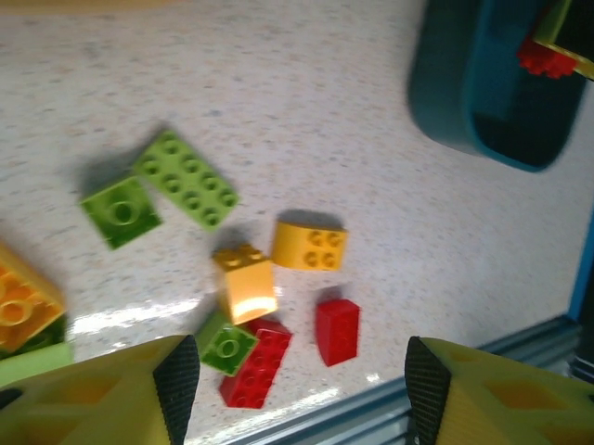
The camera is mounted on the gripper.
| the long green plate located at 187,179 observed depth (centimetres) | 22 |
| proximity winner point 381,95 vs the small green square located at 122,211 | small green square located at 122,211 |
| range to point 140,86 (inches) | 8 |
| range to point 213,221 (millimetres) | 231 |
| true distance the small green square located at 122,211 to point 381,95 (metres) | 0.21 |
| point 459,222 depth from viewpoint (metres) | 0.38 |
